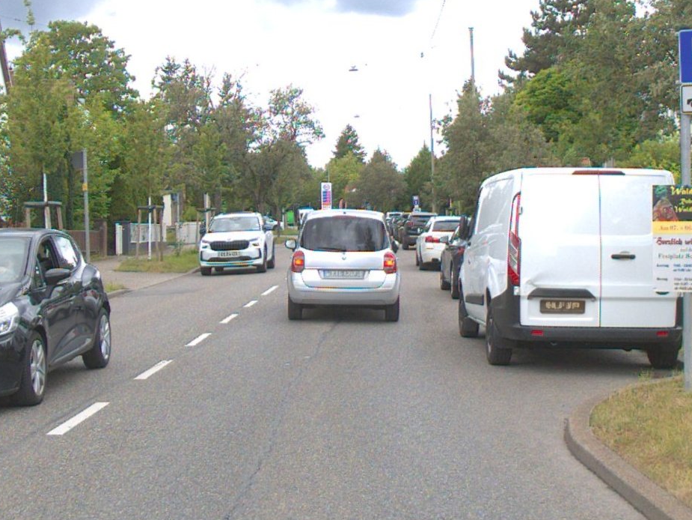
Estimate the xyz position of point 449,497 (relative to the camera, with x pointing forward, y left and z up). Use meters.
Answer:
(6.78, -0.57, -1.25)

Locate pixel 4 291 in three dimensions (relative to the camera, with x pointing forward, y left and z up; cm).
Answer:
(1008, 286, -25)

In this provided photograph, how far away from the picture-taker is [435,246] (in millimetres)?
33148

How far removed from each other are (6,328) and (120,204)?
38.8 meters

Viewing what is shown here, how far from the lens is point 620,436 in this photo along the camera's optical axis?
802 cm

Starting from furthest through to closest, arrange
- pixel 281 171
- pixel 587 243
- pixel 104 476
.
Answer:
1. pixel 281 171
2. pixel 587 243
3. pixel 104 476

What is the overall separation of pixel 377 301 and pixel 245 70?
3884cm

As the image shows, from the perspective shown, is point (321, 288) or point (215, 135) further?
point (215, 135)

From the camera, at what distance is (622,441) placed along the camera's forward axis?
7.86 meters

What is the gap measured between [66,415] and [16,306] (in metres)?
1.09

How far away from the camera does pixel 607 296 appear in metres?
11.9

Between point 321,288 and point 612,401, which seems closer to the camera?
point 612,401

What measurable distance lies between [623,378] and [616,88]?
826 centimetres

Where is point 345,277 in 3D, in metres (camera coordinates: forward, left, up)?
(16.87, 0.01, -0.23)

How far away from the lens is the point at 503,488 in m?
7.03

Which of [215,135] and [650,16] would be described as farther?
[215,135]

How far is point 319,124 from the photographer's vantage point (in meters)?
71.5

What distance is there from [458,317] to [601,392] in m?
8.31

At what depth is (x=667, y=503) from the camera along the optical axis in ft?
20.5

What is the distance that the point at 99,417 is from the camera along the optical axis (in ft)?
30.4

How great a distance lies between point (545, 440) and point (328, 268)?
8623 mm

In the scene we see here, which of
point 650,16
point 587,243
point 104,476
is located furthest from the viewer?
point 650,16

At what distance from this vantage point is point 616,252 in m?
11.9
